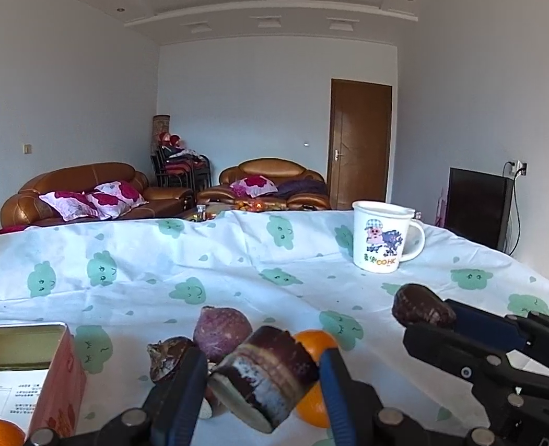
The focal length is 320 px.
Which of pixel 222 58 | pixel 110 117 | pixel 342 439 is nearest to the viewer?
pixel 342 439

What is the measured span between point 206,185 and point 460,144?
3.286 m

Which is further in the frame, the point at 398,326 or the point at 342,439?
the point at 398,326

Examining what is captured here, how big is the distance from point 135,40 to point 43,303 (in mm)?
4660

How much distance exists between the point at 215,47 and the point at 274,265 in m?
4.822

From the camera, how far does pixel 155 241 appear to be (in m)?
0.443

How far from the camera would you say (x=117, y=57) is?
3405 millimetres

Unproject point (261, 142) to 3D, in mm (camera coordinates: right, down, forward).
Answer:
(-172, -1158, 4504)

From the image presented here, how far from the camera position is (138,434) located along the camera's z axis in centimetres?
6.1

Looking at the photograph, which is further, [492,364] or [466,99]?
[466,99]

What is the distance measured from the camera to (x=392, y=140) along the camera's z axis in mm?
4314

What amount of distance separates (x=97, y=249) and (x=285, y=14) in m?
4.111

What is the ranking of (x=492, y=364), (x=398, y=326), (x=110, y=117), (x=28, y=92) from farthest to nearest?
(x=110, y=117), (x=28, y=92), (x=398, y=326), (x=492, y=364)

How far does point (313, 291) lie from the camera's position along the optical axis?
15.30 inches

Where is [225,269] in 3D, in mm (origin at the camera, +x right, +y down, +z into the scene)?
(-68, 64, 435)

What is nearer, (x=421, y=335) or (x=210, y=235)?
(x=421, y=335)

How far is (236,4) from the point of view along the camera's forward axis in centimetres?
326.6

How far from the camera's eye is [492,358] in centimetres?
10.2

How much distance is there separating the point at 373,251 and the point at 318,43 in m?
4.620

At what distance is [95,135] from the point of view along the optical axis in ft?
10.557

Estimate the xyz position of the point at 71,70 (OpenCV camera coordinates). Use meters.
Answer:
(-2.102, -1.739, 2.637)

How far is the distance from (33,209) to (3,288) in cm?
226.6

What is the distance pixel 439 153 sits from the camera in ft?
9.072
